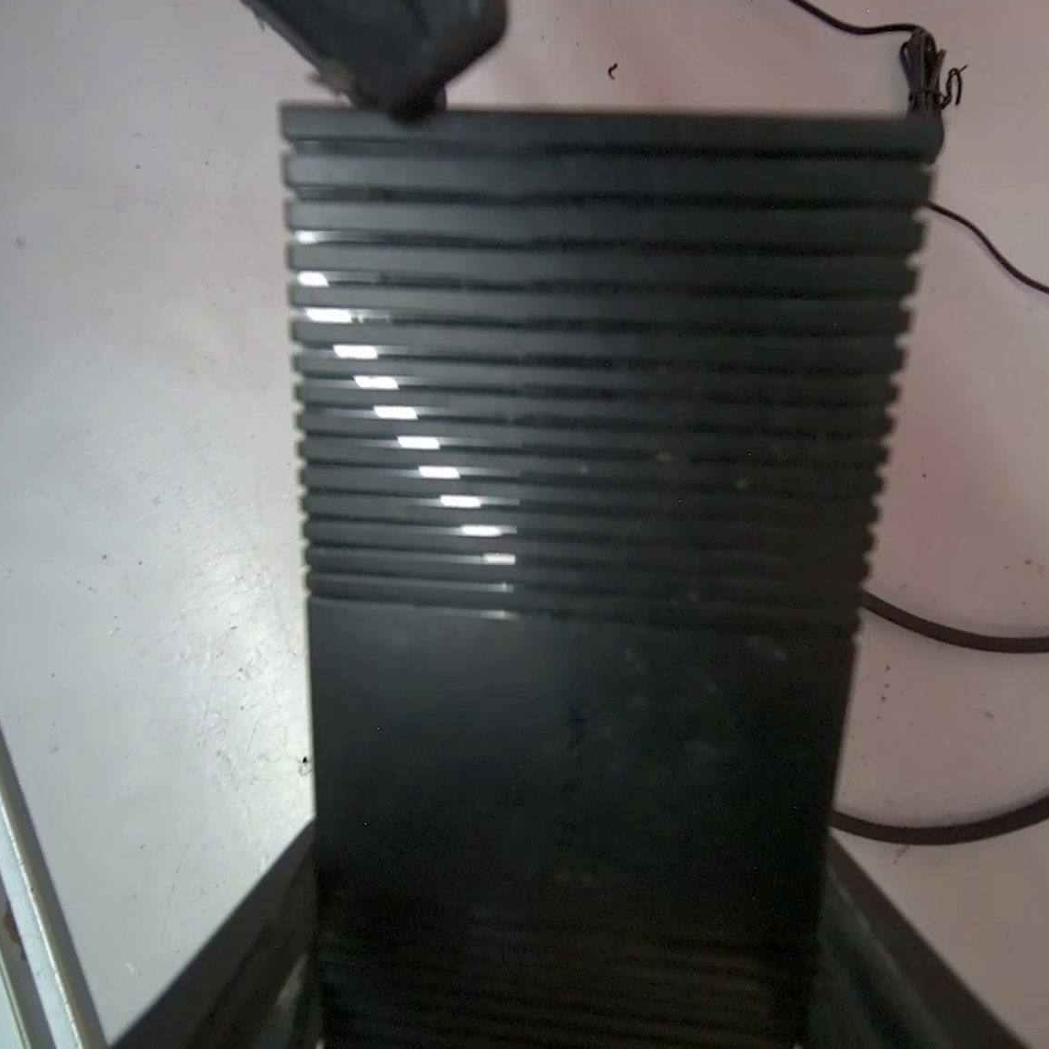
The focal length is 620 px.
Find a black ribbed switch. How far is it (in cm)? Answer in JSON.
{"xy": [589, 378], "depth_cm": 6.3}
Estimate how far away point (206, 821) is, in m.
0.241
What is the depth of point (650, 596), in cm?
6.8
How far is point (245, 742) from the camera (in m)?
0.246
